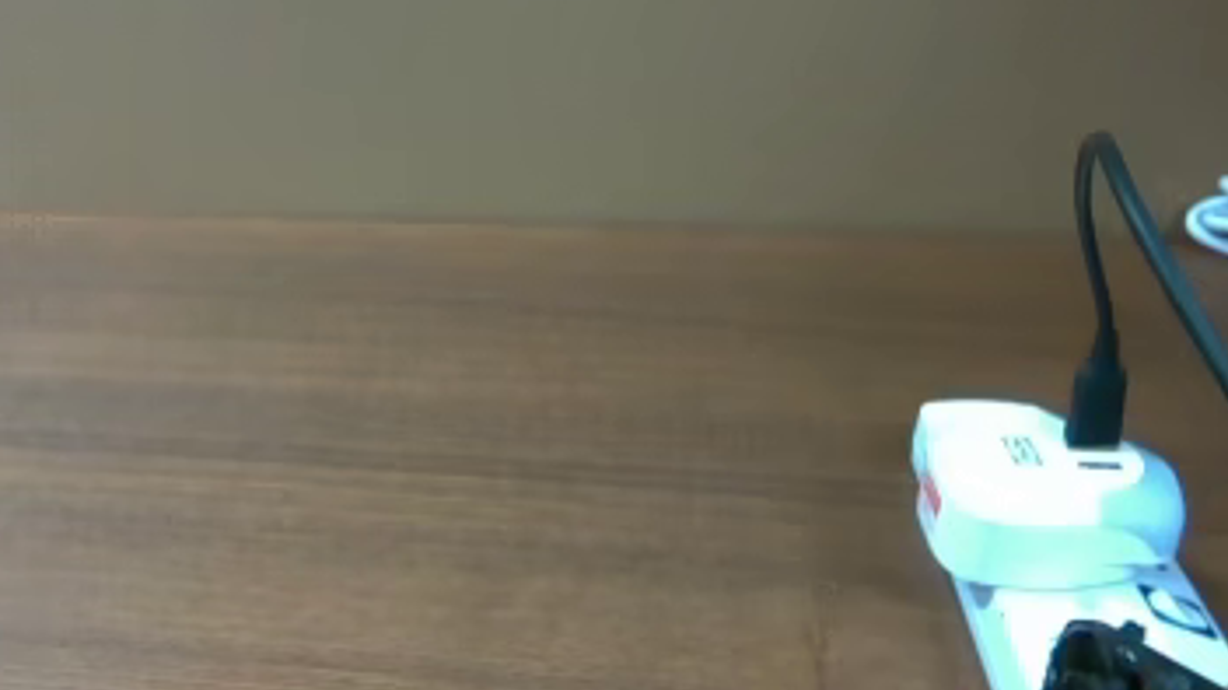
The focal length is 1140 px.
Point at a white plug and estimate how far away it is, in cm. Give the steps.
Position in the image: (1047, 516)
Edges: (921, 493), (1180, 493)
Size in the image = 1180 − 921 = 259 px
Physical size ≈ 7.3 cm
Distance from the camera = focal length × physical size ÷ size in the image = 1140 × 7.3 ÷ 259 = 32.1 cm
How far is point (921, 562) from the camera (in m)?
0.383
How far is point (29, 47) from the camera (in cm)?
63.1
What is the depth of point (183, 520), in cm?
40.8
